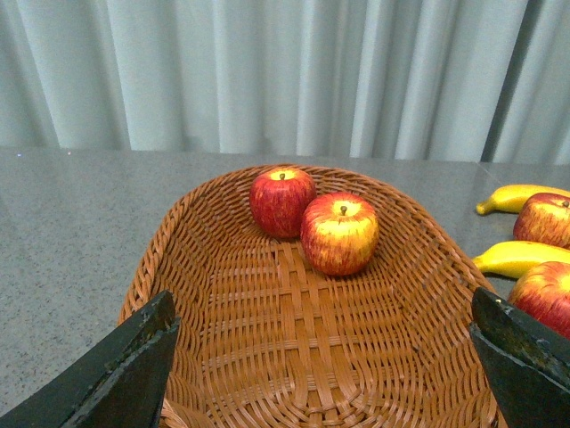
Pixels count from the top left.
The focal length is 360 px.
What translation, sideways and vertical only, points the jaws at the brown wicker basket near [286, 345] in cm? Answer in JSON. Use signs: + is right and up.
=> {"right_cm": -0.8, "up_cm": -14.4}
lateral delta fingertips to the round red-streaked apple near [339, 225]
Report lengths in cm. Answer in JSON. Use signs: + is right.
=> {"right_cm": 3.8}
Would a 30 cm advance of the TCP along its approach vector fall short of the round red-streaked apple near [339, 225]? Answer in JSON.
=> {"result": false}
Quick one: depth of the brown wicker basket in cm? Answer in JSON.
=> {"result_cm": 26.4}
